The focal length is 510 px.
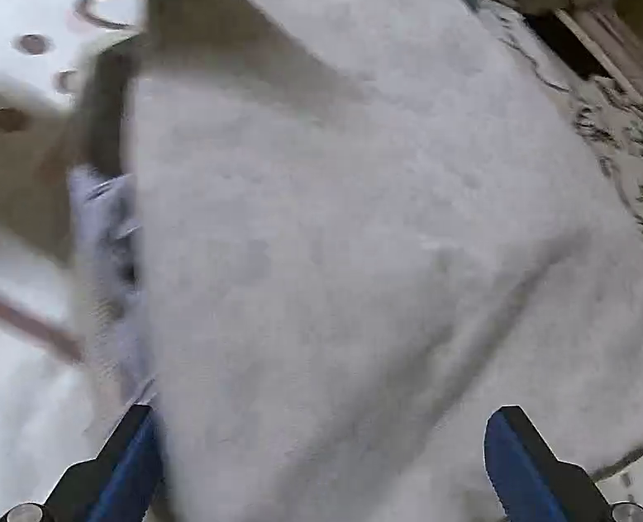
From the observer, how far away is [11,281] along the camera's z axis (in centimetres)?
21.6

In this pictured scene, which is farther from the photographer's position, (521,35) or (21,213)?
(521,35)

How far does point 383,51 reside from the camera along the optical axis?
26.1cm

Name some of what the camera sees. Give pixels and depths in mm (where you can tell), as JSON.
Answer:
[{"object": "lavender garment", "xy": [110, 240], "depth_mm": 165}, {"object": "light grey garment", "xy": [366, 249]}]

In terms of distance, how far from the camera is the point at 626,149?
0.740m

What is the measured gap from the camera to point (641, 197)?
26.28 inches

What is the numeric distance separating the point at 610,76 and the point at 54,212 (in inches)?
41.50

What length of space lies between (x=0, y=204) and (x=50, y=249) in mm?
42

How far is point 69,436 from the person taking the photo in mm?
189

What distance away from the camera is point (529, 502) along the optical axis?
85mm

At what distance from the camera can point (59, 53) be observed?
325mm

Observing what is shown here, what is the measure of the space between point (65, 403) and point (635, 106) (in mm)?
1014

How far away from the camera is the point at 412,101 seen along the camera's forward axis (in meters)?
0.246

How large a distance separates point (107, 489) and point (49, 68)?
1.095 feet

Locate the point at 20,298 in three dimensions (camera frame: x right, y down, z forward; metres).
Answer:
(-0.144, 0.017, 0.213)

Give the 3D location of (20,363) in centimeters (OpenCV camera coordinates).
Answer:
(-13.5, 4.5, 19.6)
